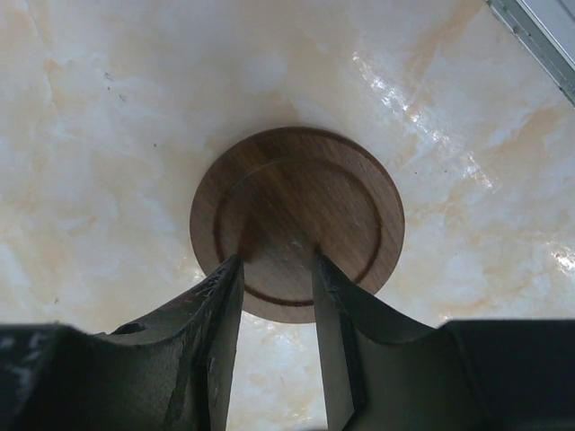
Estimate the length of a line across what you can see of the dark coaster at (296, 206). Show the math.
Actual size ~ 8.9 cm
Edge pixels: (200, 265), (391, 179)
Size in pixels = sqrt((391 - 200)**2 + (265 - 179)**2) = 209 px
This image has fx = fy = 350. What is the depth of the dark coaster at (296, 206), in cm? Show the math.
Depth = focal length * actual size / size in pixels = 350 * 8.9 / 209 = 14.9 cm
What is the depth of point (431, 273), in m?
0.159
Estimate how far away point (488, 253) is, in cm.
15.4
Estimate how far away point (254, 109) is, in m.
0.136
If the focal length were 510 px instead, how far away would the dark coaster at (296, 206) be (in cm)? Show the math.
Depth = focal length * actual size / size in pixels = 510 * 8.9 / 209 = 21.7 cm
